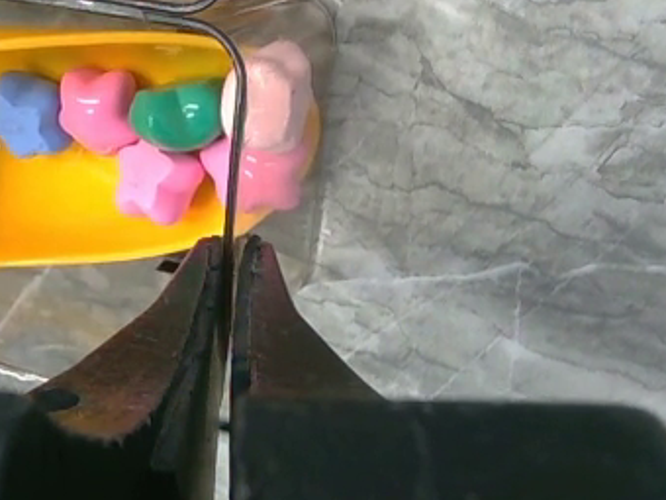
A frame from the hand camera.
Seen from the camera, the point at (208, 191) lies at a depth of 17.7 cm.
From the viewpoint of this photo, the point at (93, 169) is 18.7 cm away.
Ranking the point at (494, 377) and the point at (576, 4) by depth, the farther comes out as the point at (494, 377).
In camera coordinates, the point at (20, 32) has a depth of 15.6 cm.
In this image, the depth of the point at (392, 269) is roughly 19.2 cm.
